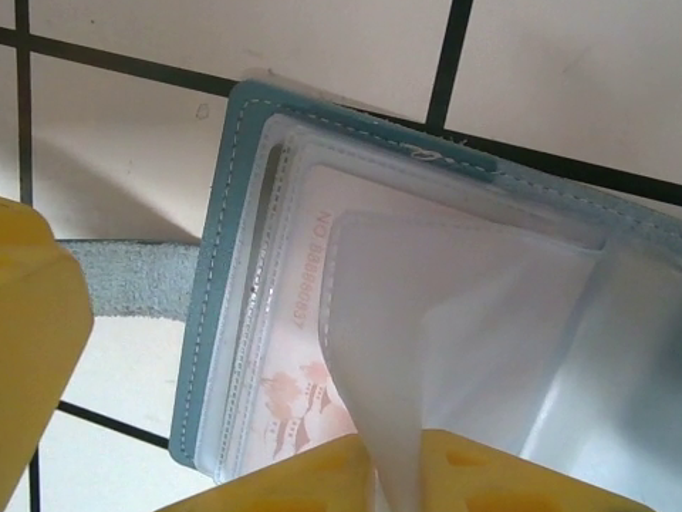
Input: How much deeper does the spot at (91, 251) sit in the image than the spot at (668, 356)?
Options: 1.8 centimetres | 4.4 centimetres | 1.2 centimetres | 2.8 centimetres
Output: 4.4 centimetres
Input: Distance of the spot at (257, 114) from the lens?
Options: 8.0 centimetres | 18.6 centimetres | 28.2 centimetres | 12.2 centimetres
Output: 12.2 centimetres
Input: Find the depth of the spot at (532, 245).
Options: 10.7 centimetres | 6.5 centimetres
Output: 10.7 centimetres
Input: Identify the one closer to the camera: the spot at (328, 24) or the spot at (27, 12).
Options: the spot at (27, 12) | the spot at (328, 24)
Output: the spot at (328, 24)
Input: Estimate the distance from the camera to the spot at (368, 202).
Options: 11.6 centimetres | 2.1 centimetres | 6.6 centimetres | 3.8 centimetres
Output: 11.6 centimetres
